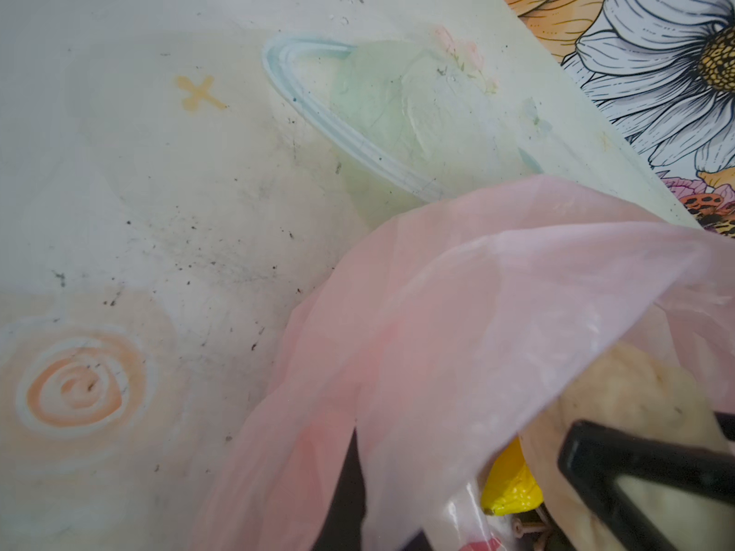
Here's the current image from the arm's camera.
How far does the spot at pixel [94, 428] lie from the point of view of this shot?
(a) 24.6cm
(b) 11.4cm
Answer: b
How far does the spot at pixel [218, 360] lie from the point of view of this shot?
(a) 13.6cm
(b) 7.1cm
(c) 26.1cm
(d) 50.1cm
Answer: a
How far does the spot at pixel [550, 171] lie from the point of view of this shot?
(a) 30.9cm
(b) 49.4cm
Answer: a
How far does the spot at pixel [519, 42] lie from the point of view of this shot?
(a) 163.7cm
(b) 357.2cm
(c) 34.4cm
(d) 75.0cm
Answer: c
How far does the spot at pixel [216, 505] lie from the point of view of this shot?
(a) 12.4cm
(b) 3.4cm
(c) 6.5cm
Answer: a
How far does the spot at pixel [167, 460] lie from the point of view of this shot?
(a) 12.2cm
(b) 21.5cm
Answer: a
